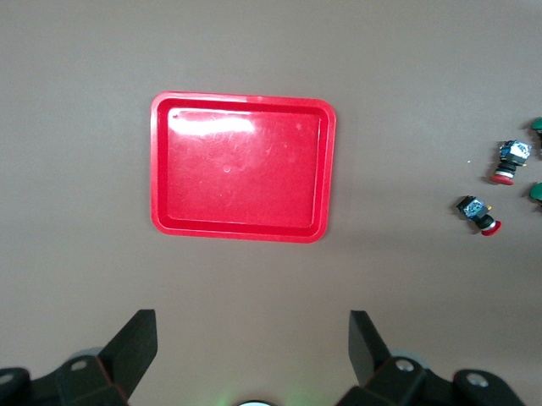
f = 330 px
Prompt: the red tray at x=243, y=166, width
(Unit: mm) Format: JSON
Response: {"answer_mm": 334}

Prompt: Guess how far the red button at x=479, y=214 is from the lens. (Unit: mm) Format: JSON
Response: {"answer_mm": 615}

